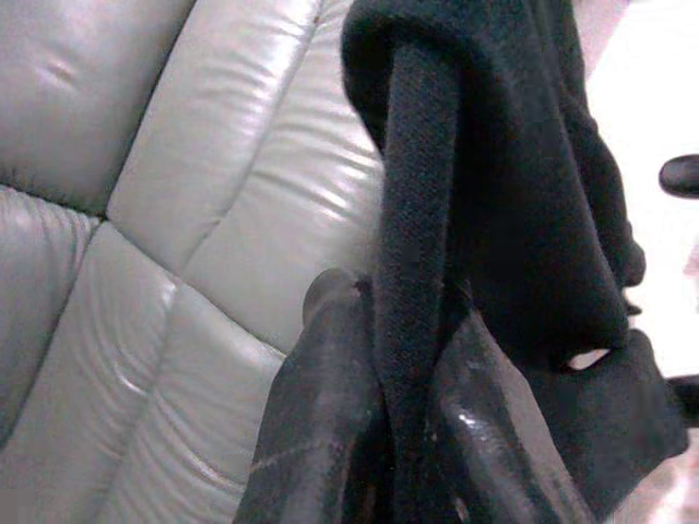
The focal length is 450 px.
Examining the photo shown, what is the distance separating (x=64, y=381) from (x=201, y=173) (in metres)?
0.401

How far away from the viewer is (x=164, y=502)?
1.676 feet

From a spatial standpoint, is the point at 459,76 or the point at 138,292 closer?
the point at 459,76

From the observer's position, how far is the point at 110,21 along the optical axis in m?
0.687

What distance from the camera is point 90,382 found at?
647 mm

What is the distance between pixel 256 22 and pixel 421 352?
66.6cm

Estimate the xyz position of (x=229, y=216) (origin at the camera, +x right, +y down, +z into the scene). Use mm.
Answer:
(-157, -56, 567)

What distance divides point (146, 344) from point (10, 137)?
16.37 inches

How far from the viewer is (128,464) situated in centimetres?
57.2

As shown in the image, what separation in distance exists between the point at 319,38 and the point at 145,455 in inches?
22.36

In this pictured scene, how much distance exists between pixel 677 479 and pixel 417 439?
760 mm

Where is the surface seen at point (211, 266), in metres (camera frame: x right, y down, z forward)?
(-0.178, 0.009, 0.559)

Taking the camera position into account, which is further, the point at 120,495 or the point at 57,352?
the point at 57,352

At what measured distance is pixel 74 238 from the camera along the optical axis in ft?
2.484

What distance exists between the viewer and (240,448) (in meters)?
0.486

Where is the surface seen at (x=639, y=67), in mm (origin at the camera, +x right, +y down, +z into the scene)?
(498, -335, 759)

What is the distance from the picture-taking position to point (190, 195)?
2.022ft

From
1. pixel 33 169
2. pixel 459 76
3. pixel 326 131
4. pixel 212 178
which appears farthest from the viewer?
pixel 33 169

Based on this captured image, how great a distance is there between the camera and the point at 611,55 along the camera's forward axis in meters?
0.785

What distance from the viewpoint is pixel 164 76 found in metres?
0.728

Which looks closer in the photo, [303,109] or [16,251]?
[303,109]

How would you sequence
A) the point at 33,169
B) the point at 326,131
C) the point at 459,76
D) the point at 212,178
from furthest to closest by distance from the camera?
the point at 33,169
the point at 212,178
the point at 326,131
the point at 459,76

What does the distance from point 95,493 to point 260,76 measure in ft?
2.016
